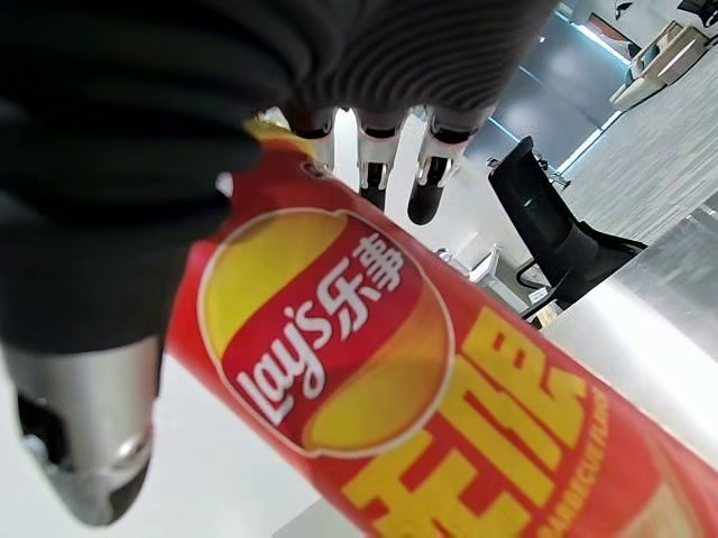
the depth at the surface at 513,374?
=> 8.1 centimeters
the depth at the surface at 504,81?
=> 8.7 centimeters
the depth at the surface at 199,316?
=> 8.8 centimeters
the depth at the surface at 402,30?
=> 6.6 centimeters
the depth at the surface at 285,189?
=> 9.5 centimeters
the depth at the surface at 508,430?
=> 7.6 centimeters
